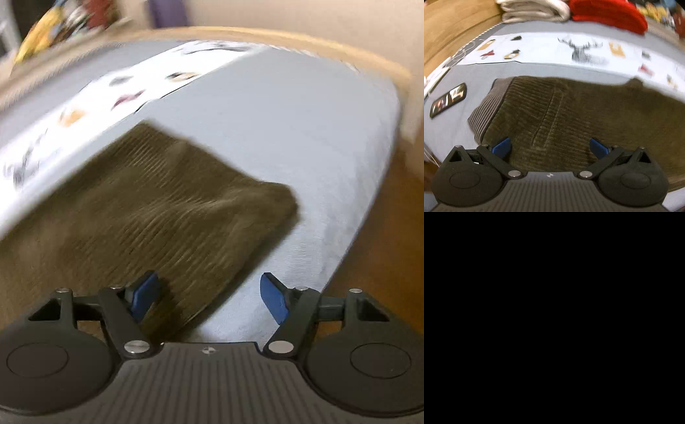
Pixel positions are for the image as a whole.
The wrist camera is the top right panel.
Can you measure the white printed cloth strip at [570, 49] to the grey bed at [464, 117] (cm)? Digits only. 39.5
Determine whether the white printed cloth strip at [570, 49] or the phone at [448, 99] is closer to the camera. phone
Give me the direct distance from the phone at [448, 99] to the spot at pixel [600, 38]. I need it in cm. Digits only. 66.0
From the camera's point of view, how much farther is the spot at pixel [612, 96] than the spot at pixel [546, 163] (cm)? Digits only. 7.0
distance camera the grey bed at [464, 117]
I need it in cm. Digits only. 23.5
